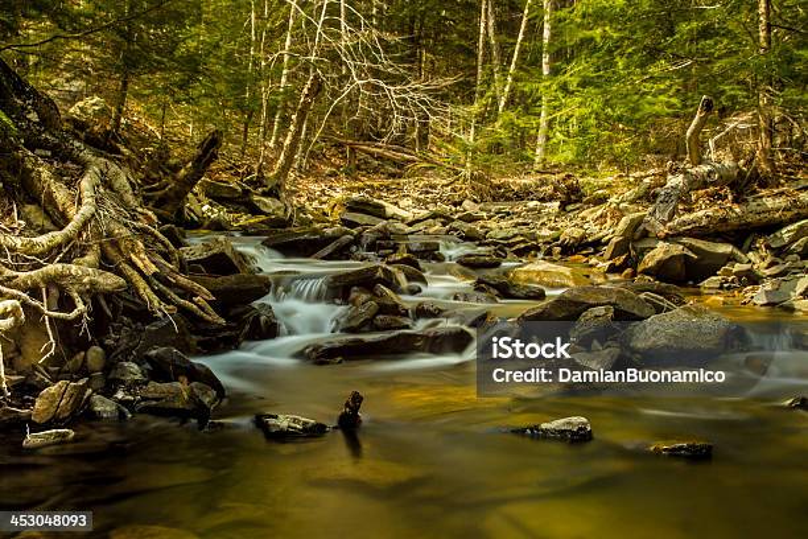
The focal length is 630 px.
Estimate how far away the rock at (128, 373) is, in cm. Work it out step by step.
Opposite edges: (108, 375), (148, 377)
Real span: about 35.0 cm
Apparent span = sqrt((148 - 108)^2 + (377 - 375)^2) = 40 px
Depth = focal length * real span / apparent span = 630 * 35.0 / 40 = 551.2 cm
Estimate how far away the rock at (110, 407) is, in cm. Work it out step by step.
Opposite edges: (89, 399), (131, 417)
Real span: about 36.9 cm
Apparent span = sqrt((131 - 89)^2 + (417 - 399)^2) = 46 px
Depth = focal length * real span / apparent span = 630 * 36.9 / 46 = 505.4 cm
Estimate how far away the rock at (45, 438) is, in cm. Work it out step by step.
Opposite edges: (22, 442), (75, 434)
Real span: about 38.4 cm
Apparent span = sqrt((75 - 22)^2 + (442 - 434)^2) = 54 px
Depth = focal length * real span / apparent span = 630 * 38.4 / 54 = 448.0 cm
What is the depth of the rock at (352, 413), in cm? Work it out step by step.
Opposite edges: (352, 391), (349, 430)
Real span: about 33.3 cm
Apparent span = sqrt((352 - 349)^2 + (430 - 391)^2) = 39 px
Depth = focal length * real span / apparent span = 630 * 33.3 / 39 = 537.9 cm
